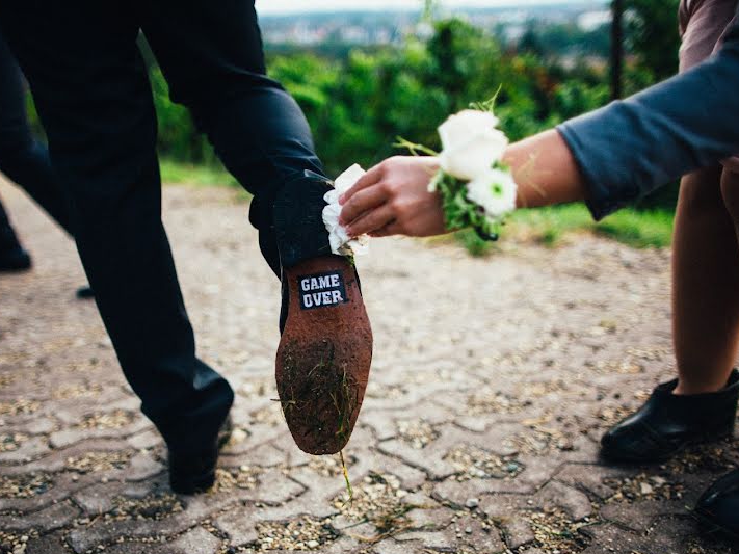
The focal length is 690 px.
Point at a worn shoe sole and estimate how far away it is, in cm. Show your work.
Position in the image: (318, 327)
Edge pixels: (306, 180), (331, 452)
Size in the image = √((331 - 306)² + (452 - 180)²) = 273 px
Actual size ≈ 30.4 cm
Distance = focal length · actual size / size in the image = 690 · 30.4 / 273 = 76.8 cm
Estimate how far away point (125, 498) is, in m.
0.954
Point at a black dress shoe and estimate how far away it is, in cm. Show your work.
Position in the image: (672, 423)
Edge pixels: (600, 452), (738, 397)
Size in the image = √((738 - 600)² + (452 - 397)²) = 149 px
Actual size ≈ 21.1 cm
Distance = focal length · actual size / size in the image = 690 · 21.1 / 149 = 97.7 cm
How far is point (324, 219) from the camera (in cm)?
72.6
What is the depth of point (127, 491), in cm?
96.8
